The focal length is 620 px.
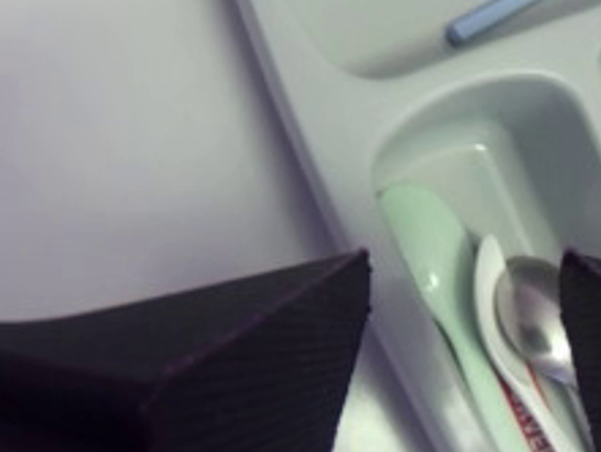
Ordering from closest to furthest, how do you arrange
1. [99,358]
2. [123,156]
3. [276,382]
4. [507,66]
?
[99,358]
[276,382]
[507,66]
[123,156]

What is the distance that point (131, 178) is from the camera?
164 millimetres

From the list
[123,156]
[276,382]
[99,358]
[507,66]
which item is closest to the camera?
[99,358]

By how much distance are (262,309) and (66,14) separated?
12.8 cm

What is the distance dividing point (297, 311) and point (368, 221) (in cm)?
5.7

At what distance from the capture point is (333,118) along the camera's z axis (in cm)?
14.0

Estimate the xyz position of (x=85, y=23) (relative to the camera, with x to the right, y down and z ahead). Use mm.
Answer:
(-65, -54, 166)

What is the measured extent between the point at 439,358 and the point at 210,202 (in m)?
0.07

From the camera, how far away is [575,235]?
6.38 inches

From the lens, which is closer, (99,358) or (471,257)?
(99,358)

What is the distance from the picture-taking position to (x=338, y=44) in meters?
0.17

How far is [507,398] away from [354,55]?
11.0cm

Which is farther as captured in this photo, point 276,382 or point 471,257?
point 471,257

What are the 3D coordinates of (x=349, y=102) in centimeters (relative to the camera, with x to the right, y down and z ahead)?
(1.1, -2.8, 14.0)

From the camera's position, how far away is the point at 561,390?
0.17 m

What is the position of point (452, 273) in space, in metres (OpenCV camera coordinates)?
(0.041, 0.014, 0.167)

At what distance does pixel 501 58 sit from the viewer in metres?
0.14

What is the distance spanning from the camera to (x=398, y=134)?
14.3cm

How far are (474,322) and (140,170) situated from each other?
0.330 feet

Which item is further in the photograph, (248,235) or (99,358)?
(248,235)

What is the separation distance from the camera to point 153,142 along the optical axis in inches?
6.52

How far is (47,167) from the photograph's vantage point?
0.527 feet
